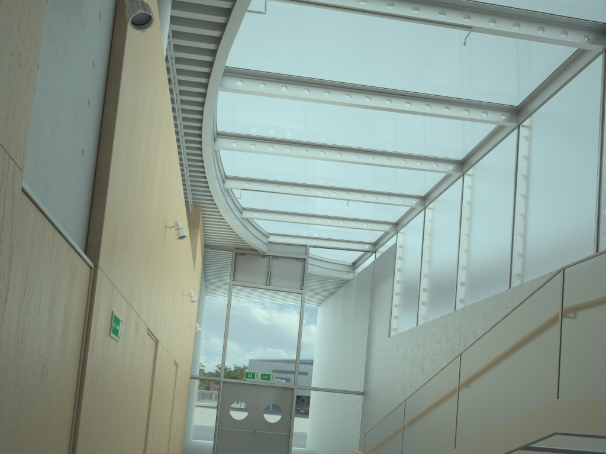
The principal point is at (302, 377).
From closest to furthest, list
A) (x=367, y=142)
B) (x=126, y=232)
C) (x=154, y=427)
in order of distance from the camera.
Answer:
(x=126, y=232) → (x=154, y=427) → (x=367, y=142)

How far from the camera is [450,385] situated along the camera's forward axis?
215 inches

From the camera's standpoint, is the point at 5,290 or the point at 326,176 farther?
the point at 326,176

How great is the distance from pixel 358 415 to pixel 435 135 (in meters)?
7.54

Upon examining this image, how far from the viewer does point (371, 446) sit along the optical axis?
788cm

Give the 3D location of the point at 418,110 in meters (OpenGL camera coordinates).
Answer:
(1.67, 3.84, -7.24)

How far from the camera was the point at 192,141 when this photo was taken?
7.83 metres

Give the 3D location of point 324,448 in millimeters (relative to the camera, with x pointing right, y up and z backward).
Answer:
(587, -1949, -13661)

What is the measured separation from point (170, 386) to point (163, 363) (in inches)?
53.4

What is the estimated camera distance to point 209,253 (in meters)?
13.4

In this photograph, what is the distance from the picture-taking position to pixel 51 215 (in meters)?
1.92

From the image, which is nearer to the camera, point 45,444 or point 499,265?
point 45,444

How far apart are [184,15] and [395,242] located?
8.34m

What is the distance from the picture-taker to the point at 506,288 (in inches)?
292

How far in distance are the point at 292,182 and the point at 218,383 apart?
548 cm

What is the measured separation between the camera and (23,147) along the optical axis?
156cm

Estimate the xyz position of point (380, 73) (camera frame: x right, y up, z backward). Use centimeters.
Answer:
(104, 408, -675)

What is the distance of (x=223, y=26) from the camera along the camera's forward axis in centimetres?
535

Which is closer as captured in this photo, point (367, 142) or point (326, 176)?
point (367, 142)

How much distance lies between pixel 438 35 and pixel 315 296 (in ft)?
26.8

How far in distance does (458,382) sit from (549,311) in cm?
149

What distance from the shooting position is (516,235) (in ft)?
24.0

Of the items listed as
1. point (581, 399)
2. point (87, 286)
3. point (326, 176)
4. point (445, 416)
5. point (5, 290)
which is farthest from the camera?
point (326, 176)
